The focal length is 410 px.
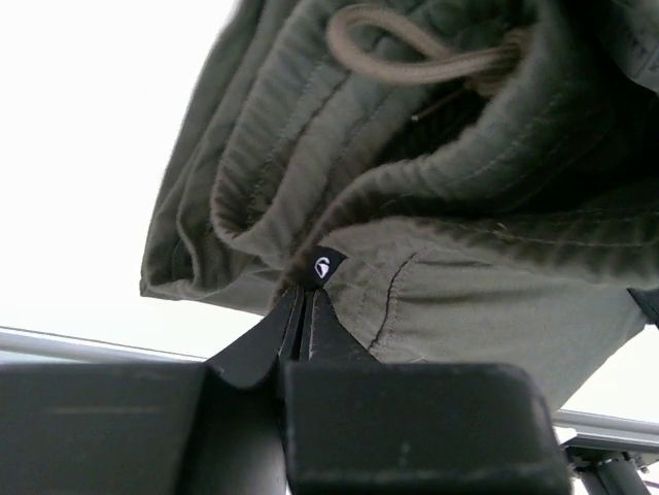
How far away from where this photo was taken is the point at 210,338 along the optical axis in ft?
0.85

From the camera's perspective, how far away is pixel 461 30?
0.12 meters

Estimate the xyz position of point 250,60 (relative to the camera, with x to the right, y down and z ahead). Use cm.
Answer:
(-2.3, -6.2, 13.1)

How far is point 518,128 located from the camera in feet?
0.40

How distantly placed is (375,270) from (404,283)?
0.01m

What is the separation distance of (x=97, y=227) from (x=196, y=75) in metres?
0.09

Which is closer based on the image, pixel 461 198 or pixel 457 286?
pixel 461 198

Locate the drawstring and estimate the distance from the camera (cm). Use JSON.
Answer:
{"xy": [412, 52], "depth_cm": 12.1}

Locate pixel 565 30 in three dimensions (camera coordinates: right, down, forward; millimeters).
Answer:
(67, -61, 110)

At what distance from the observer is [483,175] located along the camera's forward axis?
13.0cm

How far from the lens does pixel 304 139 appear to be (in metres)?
0.14

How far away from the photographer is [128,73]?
0.14m

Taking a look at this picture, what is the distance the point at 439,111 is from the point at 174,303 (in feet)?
0.57

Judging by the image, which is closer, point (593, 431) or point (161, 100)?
point (161, 100)

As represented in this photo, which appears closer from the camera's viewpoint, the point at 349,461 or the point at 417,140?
the point at 349,461

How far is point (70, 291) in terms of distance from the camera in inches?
8.54

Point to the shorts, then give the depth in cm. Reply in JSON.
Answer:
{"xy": [432, 279], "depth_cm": 16.3}

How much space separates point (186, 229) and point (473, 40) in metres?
0.12

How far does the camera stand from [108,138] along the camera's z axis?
0.16 meters
